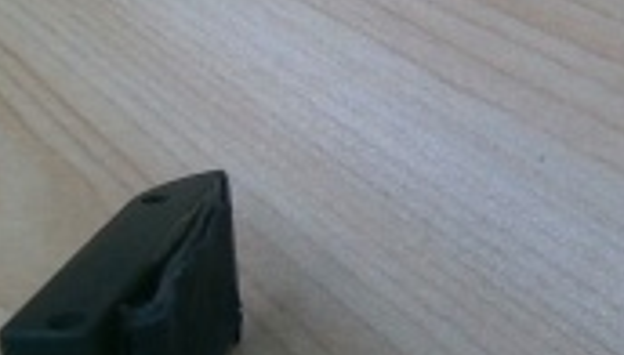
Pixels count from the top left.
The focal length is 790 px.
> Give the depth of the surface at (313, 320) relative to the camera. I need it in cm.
11.1
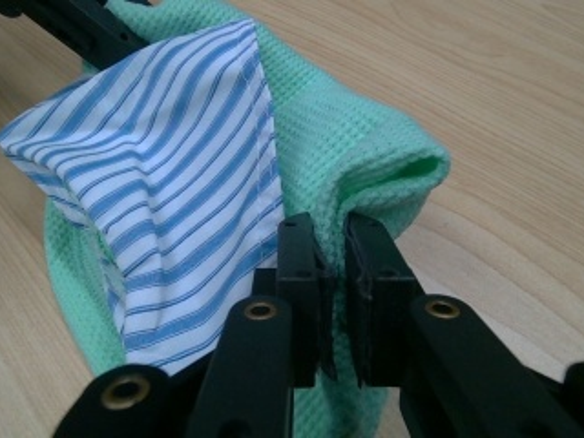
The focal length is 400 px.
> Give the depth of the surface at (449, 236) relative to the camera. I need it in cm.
16.4
